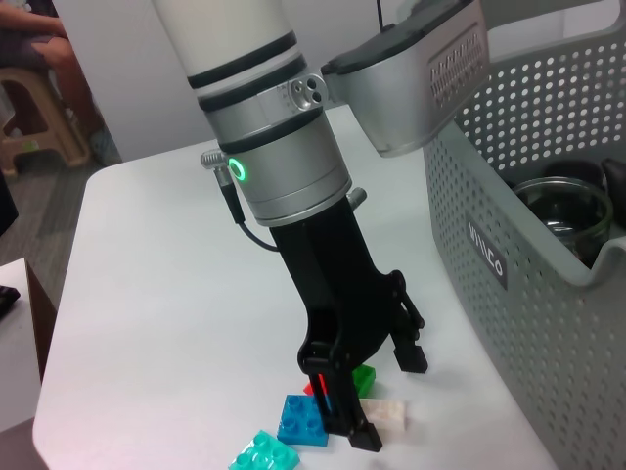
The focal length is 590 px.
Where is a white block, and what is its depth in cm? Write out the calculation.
Location: (385, 413)
Edge pixels: (382, 428), (383, 399)
Size in the image = √((383 − 382)² + (428 − 399)²) = 29 px
Physical size ≈ 1.8 cm
Depth = focal length × physical size / size in the image = 590 × 1.8 / 29 = 36.6 cm
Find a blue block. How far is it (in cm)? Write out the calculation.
Location: (300, 426)
Edge pixels: (302, 444), (305, 396)
Size in the image = √((305 − 302)² + (444 − 396)²) = 48 px
Physical size ≈ 3.1 cm
Depth = focal length × physical size / size in the image = 590 × 3.1 / 48 = 38.1 cm
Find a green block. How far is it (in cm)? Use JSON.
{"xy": [364, 376], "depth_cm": 39.2}
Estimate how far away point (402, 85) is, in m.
0.248
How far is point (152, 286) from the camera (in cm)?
52.8
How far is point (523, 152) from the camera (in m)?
0.510
